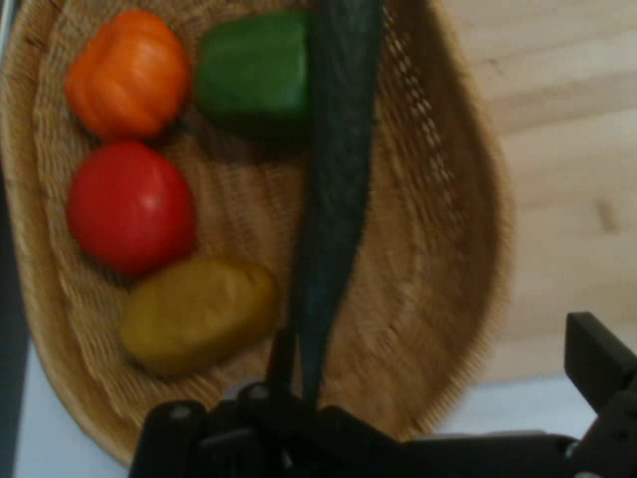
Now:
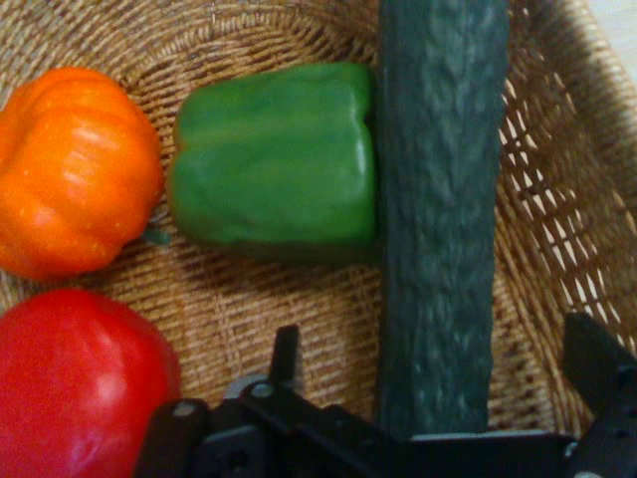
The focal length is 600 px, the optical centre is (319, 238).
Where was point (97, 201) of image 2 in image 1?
[150, 88]
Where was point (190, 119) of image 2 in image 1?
[208, 41]
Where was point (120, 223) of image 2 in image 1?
[163, 104]
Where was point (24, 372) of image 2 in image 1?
[106, 177]
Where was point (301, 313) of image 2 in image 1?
[271, 176]
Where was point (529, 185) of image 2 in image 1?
[412, 94]
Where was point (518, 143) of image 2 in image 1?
[406, 67]
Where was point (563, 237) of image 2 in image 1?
[428, 124]
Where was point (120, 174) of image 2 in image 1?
[165, 73]
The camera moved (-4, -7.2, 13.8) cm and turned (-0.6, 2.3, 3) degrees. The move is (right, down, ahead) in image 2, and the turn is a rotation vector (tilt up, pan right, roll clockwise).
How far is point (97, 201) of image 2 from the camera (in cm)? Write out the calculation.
Same point in image 1: (150, 88)
Lens distortion: small
With the camera's turn undone = (150, 88) rotated by (0.6, -2.3, -3) degrees = (115, 89)
Disparity in y = 89 - 201 = -112 px
Pixels from centre = 89 - 238 = -149 px
Depth = (focal length * move down - pixels from centre * move ahead) / disparity = (600 * (-7.2) - (-149) * 13.8) / (-112) = (-4320 - (-2056.2)) / (-112) = -2263.8 / (-112) = 20.2 cm
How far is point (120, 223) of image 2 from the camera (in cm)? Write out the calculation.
Same point in image 1: (163, 104)
Lens distortion: small
With the camera's turn undone = (163, 104) rotated by (0.6, -2.3, -3) degrees = (130, 105)
Disparity in y = 105 - 223 = -118 px
Pixels from centre = 105 - 238 = -133 px
Depth = (focal length * move down - pixels from centre * move ahead) / disparity = (600 * (-7.2) - (-133) * 13.8) / (-118) = (-4320 - (-1835.4)) / (-118) = -2484.6 / (-118) = 21.1 cm
